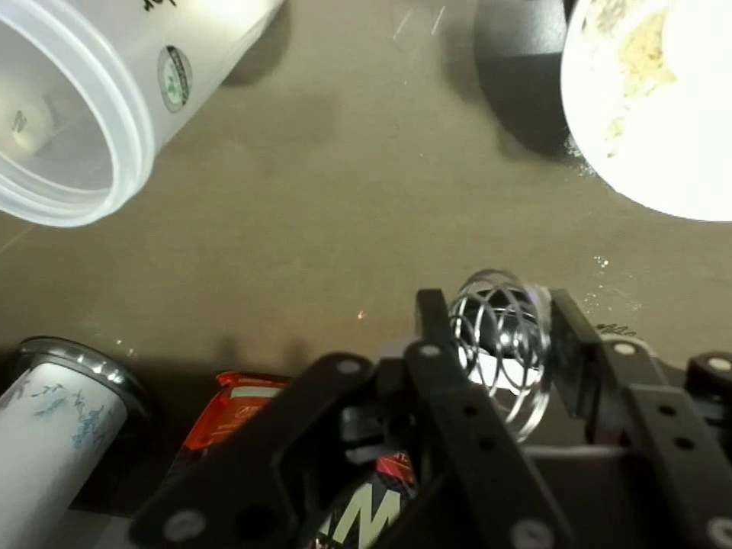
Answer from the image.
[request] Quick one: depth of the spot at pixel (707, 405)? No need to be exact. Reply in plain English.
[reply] The distance between the lens and the spot at pixel (707, 405) is 11 cm.
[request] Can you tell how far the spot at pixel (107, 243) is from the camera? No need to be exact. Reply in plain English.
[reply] The range from the camera to the spot at pixel (107, 243) is 53 cm.
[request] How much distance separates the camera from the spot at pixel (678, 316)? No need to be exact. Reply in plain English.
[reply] In this image, the depth of the spot at pixel (678, 316) is roughly 41 cm.
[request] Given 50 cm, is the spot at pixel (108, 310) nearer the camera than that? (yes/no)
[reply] no
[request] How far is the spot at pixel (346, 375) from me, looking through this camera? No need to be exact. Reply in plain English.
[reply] Relative to the camera, the spot at pixel (346, 375) sits at a depth of 12 cm.
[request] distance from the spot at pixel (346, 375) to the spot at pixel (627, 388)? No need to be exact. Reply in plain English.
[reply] The actual distance between the spot at pixel (346, 375) and the spot at pixel (627, 388) is close to 5 cm.
